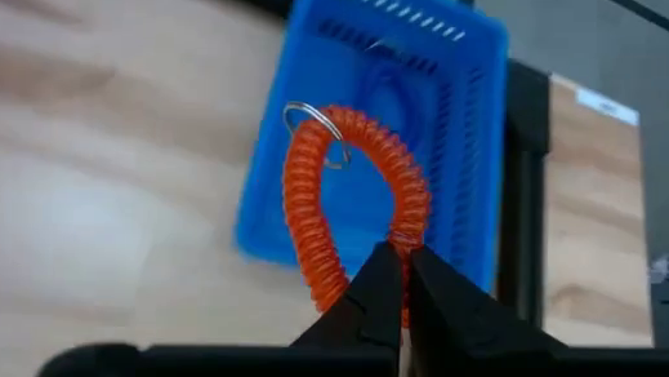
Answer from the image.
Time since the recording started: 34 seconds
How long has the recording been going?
The recording has been going for 34 seconds.
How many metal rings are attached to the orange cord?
There is one metal ring on the orange cord.
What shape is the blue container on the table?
Rectangular
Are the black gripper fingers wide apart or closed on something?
Closed on the orange cord
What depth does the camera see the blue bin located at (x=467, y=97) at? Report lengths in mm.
237 mm
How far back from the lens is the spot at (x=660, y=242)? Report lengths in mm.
1502 mm
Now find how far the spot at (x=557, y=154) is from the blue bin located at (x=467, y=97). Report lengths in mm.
110 mm
